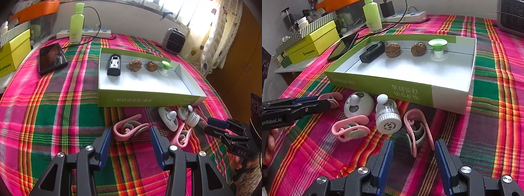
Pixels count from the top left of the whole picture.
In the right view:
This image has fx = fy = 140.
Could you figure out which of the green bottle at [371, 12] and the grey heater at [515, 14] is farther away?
The green bottle is further away.
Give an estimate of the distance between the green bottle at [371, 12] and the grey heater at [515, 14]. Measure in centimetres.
It's about 44.9 cm.
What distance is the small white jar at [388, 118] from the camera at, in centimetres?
The depth is 13.9 cm.
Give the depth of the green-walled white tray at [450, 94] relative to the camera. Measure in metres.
That's 0.138 m.
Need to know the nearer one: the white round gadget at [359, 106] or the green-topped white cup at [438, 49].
Should be the white round gadget.
